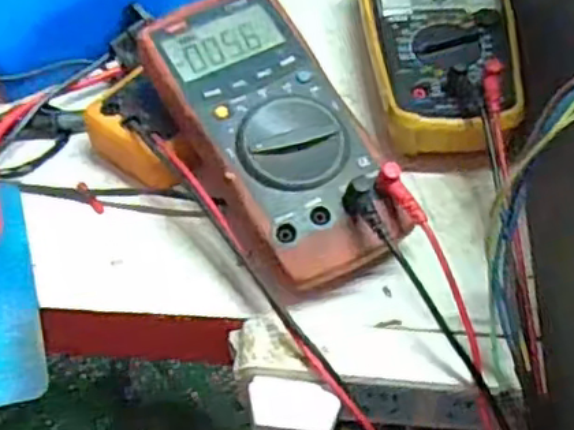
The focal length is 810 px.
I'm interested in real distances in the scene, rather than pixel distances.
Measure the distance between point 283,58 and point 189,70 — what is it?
51 mm

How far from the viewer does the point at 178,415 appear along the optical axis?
0.706 m

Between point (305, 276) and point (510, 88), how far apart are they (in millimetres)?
160

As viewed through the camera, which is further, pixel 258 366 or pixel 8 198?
pixel 8 198

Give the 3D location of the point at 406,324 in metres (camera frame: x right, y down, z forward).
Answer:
(0.059, 0.054, 0.394)

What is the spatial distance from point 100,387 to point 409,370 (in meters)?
0.405

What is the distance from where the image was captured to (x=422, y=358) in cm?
38.2

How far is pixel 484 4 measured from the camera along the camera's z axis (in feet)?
1.589

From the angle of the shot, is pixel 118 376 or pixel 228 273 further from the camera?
pixel 118 376

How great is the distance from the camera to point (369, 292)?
1.329 feet

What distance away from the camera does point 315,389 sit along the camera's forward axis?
0.375 m

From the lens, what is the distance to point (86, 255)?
0.429m

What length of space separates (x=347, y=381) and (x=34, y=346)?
0.499 ft

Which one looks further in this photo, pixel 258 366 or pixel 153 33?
pixel 153 33

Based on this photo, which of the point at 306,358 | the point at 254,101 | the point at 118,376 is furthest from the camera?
the point at 118,376

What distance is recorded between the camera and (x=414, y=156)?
1.483 feet

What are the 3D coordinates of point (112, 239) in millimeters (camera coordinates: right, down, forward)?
(-94, 13, 437)

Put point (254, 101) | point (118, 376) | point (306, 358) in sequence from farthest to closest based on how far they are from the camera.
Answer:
point (118, 376) → point (254, 101) → point (306, 358)

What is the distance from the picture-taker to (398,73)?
0.457m

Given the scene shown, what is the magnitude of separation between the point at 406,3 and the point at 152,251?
21.5 cm

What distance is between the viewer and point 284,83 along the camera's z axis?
42.0 centimetres

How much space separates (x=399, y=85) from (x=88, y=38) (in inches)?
7.97

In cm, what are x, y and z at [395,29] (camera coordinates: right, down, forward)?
(6.4, -11.0, 47.6)
